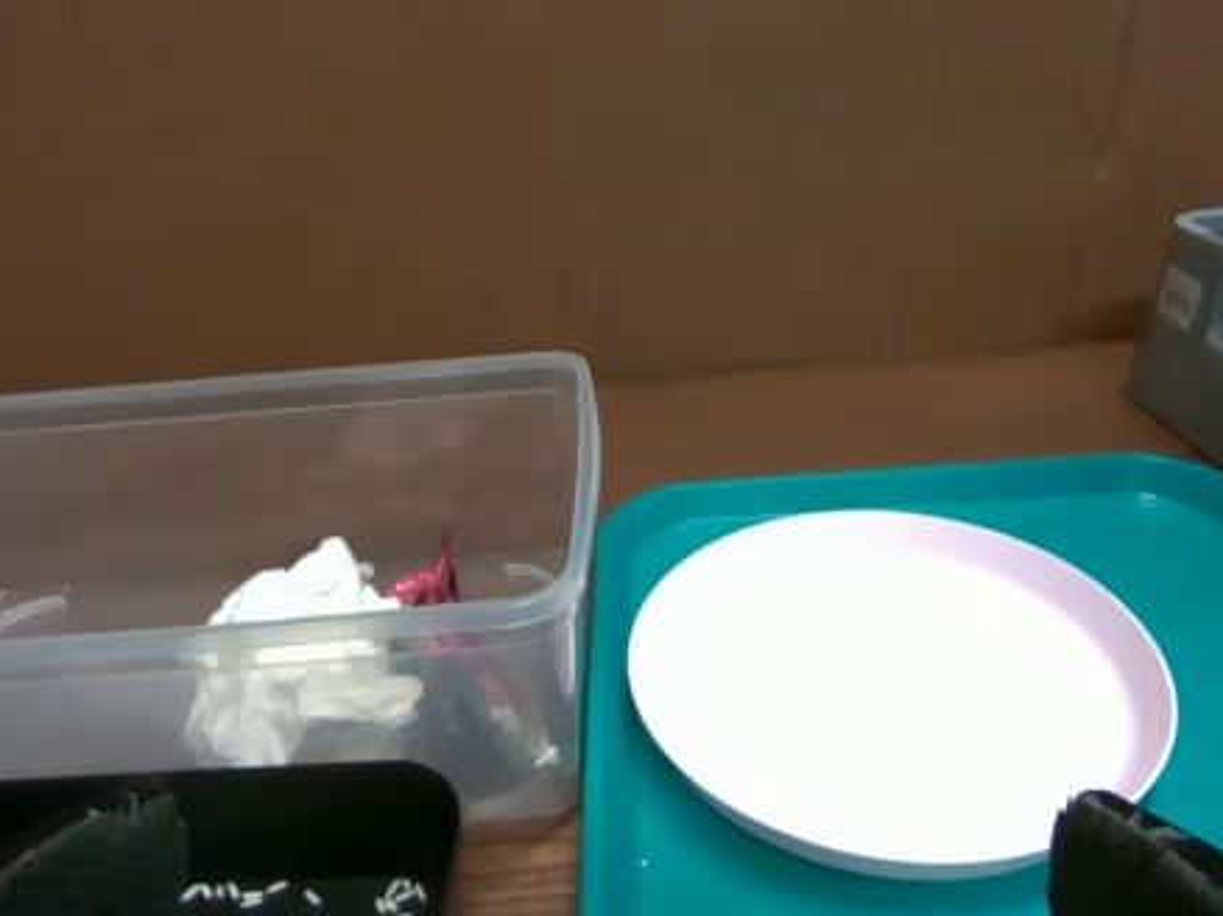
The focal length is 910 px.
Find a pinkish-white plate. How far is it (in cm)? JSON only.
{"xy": [903, 682], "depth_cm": 33.8}
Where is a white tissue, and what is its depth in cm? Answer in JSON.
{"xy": [275, 688], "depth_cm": 25.3}
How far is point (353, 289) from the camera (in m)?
0.601
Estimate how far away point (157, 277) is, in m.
0.603
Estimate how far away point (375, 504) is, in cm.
42.7
